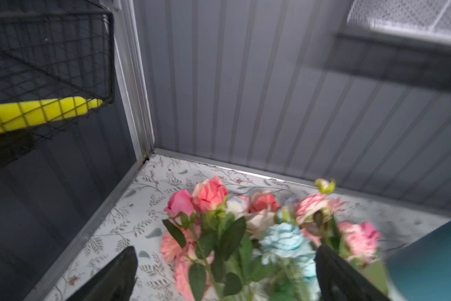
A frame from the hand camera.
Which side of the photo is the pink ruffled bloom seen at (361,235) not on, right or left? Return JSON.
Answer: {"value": "left"}
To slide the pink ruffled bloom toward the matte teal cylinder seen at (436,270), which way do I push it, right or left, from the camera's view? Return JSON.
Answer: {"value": "right"}
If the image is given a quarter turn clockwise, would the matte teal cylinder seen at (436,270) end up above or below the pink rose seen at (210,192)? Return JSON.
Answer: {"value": "below"}
